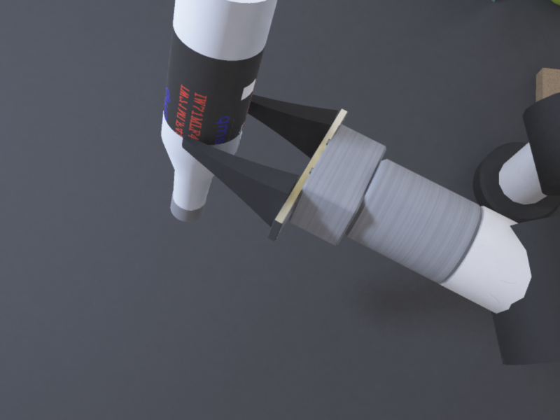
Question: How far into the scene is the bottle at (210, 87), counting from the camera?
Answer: Its depth is about 354 mm.

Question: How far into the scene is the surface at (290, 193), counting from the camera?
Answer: Its depth is about 374 mm.

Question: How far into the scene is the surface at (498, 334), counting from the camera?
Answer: Its depth is about 393 mm.

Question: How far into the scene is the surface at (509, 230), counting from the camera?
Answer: Its depth is about 372 mm.

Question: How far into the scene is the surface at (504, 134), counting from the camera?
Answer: Its depth is about 768 mm.

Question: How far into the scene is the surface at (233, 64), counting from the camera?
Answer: Its depth is about 342 mm.

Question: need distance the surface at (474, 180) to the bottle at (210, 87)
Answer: Somewhere around 492 mm.

